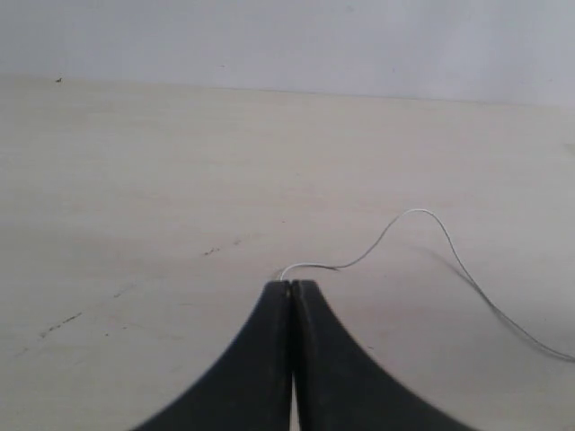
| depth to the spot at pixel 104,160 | 48 cm |
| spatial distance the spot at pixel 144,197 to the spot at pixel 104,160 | 8 cm |
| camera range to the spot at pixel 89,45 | 62 cm |
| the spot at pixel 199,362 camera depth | 29 cm |
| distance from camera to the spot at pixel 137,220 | 40 cm |
